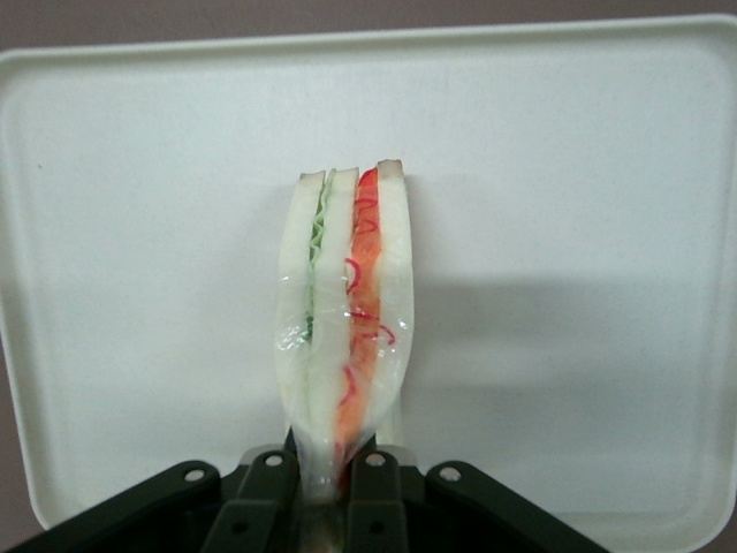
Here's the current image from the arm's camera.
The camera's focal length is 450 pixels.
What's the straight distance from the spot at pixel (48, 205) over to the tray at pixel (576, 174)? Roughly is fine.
approximately 267 mm

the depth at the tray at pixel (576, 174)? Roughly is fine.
approximately 216 mm

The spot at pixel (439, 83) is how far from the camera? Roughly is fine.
approximately 212 mm

